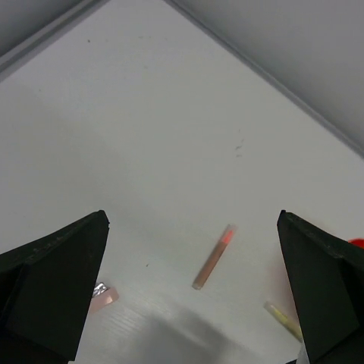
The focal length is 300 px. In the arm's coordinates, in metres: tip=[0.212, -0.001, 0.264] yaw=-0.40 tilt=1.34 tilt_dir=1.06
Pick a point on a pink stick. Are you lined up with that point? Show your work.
Pink stick: pixel (214, 258)
Going straight down, the gripper lands at: (101, 281)
Offset right in the picture ≈ 0.157 m
Offset up in the picture ≈ 0.042 m
Picture right, in the arm's axes = (cos(yaw), sin(yaw)) = (cos(-0.40), sin(-0.40)) = (0.921, -0.389)
Picture up, in the arm's axes = (-sin(yaw), cos(yaw)) = (0.389, 0.921)
Move = offset right · picture right + offset up · picture up = 0.157 · (0.921, -0.389) + 0.042 · (0.389, 0.921) = (0.161, -0.022) m
Target = tip + move = (0.212, -0.001) + (0.161, -0.022) = (0.373, -0.023) m
Length of the move = √(0.161² + (-0.022)²) = 0.162 m
Lined up (within 0.02 m)? 0.162 ≥ 0.02, so no
